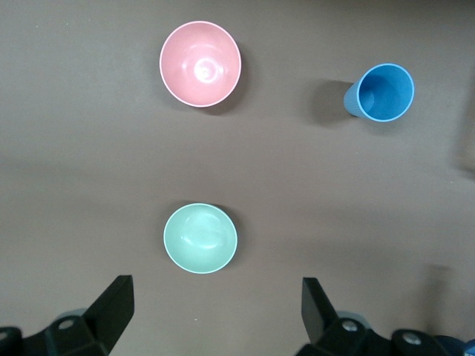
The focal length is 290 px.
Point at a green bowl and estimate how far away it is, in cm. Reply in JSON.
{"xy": [200, 235], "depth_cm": 57.7}
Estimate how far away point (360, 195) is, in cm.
55.1
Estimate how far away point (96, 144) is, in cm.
55.9
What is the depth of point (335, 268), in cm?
57.7
